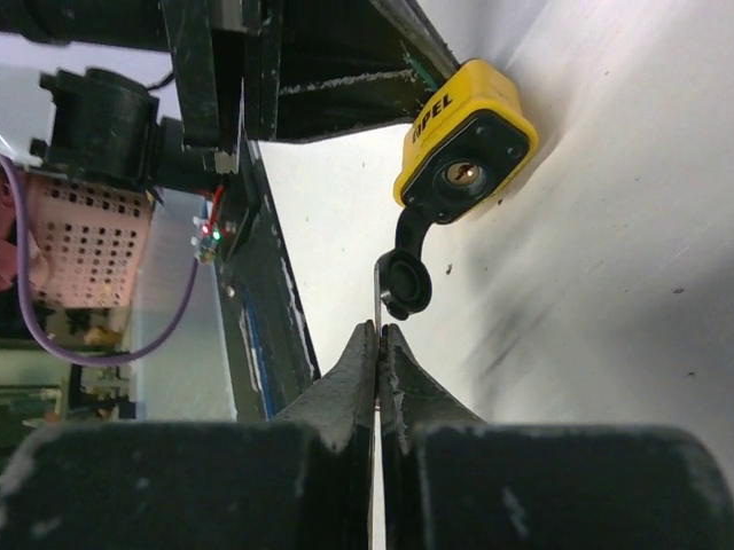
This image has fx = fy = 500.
Operator: closest to cam between the surface at (248,103) and the surface at (44,224)?
Robot: surface at (248,103)
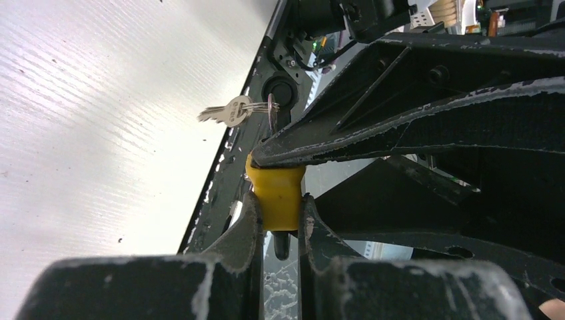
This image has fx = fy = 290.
Operator: closest to cam between the surface at (430,185) and the surface at (548,263)?
Robot: surface at (548,263)
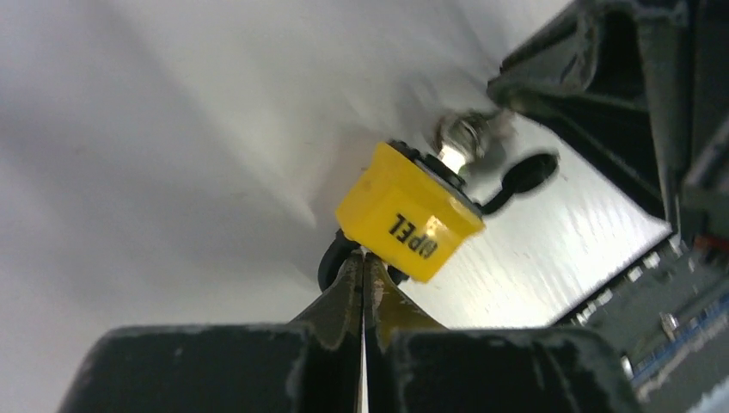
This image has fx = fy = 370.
Operator: closest to cam between the surface at (488,251) and the surface at (240,289)?
Robot: surface at (240,289)
